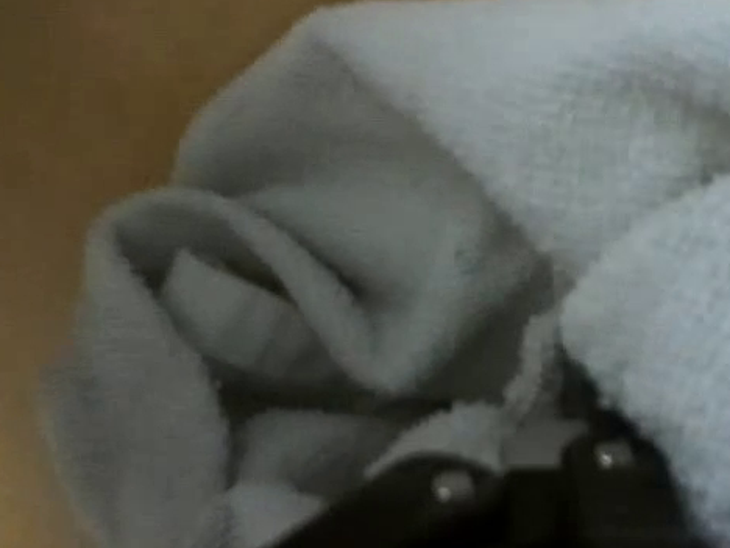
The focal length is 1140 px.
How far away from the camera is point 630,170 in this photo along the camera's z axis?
147 millimetres

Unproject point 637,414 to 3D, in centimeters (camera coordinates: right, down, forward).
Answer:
(3.2, 1.7, 13.3)

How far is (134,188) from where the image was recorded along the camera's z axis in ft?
0.861

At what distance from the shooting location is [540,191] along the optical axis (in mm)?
153

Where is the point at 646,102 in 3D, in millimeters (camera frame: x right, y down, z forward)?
(36, -22, 145)

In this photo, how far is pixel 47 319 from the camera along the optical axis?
293mm

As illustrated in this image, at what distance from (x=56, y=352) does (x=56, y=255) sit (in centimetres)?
3.1

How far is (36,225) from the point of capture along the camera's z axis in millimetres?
277

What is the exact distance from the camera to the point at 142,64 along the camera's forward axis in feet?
0.799

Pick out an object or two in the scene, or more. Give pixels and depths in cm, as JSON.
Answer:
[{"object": "pale gray-white towel", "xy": [680, 120], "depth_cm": 14.4}]

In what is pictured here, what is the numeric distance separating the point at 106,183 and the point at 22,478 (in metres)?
0.111

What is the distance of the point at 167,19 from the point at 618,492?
15.6 centimetres

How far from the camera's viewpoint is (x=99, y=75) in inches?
9.78

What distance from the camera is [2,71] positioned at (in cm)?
25.5
